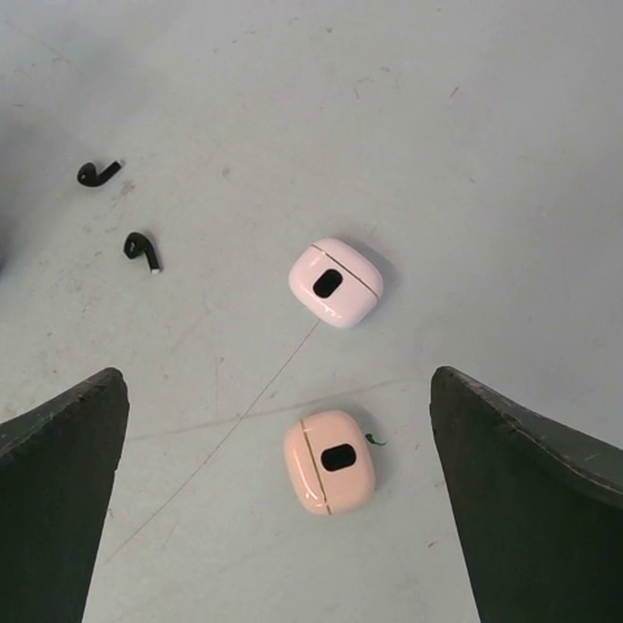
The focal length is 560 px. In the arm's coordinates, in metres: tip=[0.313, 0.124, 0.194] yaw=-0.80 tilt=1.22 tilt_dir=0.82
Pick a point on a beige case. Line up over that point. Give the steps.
Beige case: pixel (329, 461)
Going straight down, the gripper lands at: (318, 441)
Gap right in the picture ≈ 0.005 m
Gap up in the picture ≈ -0.011 m
Picture right, in the arm's axes = (cos(yaw), sin(yaw)) = (cos(-0.80), sin(-0.80)) = (0.697, -0.717)
Picture up, in the arm's axes = (-sin(yaw), cos(yaw)) = (0.717, 0.697)
Move = gap right × picture right + gap up × picture up = 0.005 × (0.697, -0.717) + (-0.011) × (0.717, 0.697) = (-0.004, -0.011) m
Target = tip + move = (0.313, 0.124) + (-0.004, -0.011) = (0.309, 0.113) m
Length of the move = √((-0.004)² + (-0.011)²) = 0.012 m
Lined up to begin with (within 0.02 m)? 0.012 < 0.02, so yes
